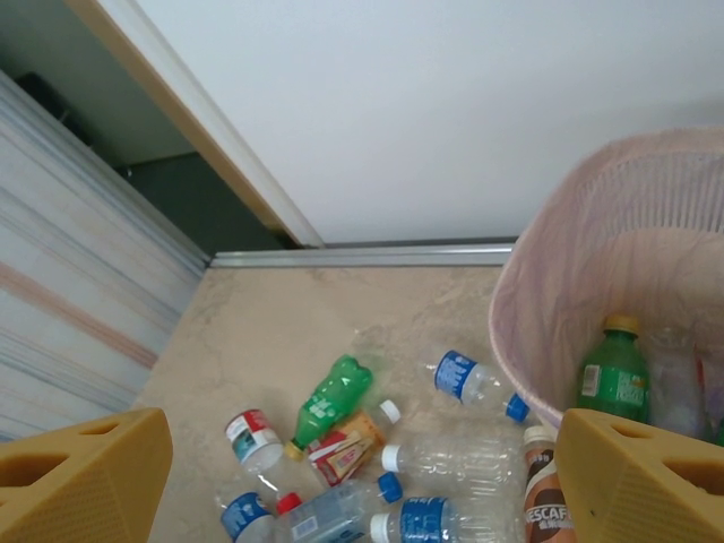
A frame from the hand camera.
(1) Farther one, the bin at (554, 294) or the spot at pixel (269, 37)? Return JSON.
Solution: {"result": "spot at pixel (269, 37)"}
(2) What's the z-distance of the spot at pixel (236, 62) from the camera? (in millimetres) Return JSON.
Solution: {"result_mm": 646}
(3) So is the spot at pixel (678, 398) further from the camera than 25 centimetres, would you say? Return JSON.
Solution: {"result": true}
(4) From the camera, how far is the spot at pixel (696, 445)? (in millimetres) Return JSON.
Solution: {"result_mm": 74}
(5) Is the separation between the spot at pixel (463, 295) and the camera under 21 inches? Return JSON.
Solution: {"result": false}
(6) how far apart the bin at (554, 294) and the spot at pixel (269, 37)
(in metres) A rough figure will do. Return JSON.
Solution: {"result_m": 0.49}
